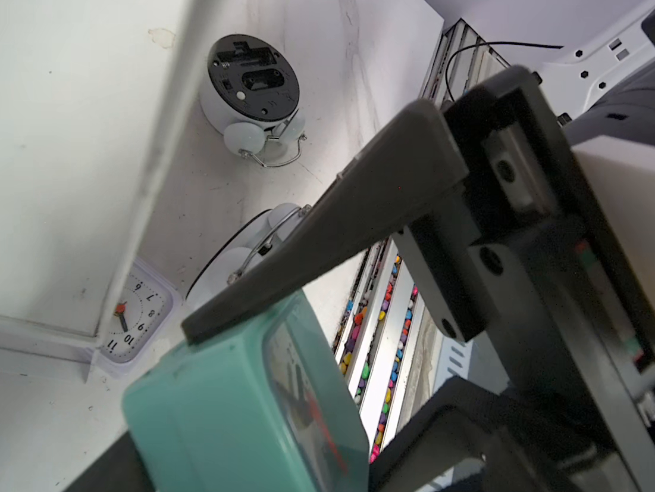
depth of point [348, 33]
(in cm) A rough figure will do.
52 cm
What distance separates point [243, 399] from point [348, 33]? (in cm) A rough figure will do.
53 cm
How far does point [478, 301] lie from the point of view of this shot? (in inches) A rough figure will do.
6 in
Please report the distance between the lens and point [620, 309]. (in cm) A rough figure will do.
10 cm
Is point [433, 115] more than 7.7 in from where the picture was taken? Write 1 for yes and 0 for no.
0
